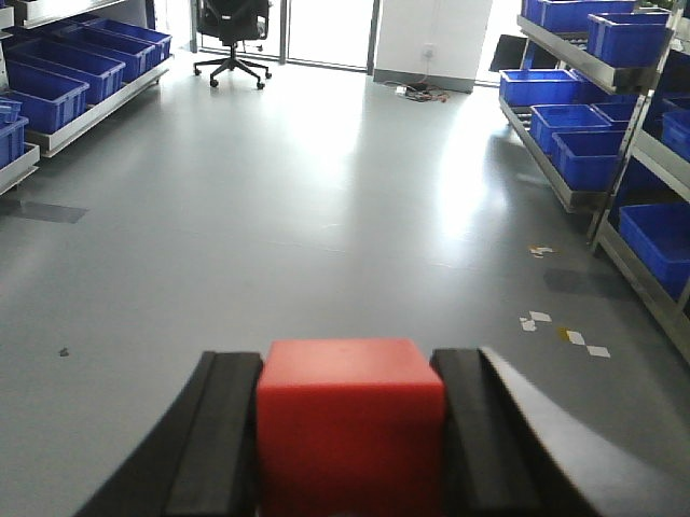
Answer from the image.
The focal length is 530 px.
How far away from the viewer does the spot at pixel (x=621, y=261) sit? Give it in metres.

In camera coordinates, the spot at pixel (x=621, y=261) has a depth of 2.089 metres.

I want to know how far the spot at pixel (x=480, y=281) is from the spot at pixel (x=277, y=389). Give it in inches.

The spot at pixel (x=277, y=389) lies at a distance from the spot at pixel (x=480, y=281) of about 80.8 inches.

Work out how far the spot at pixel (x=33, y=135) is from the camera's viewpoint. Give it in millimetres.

The z-distance from the camera to the spot at pixel (x=33, y=135) is 2271 millimetres.

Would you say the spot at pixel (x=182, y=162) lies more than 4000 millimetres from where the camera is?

no

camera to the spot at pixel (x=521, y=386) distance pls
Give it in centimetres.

The spot at pixel (x=521, y=386) appears at a camera distance of 9.5 centimetres.

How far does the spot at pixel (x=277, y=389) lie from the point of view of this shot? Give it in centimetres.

The distance between the lens and the spot at pixel (x=277, y=389) is 9.0 centimetres.

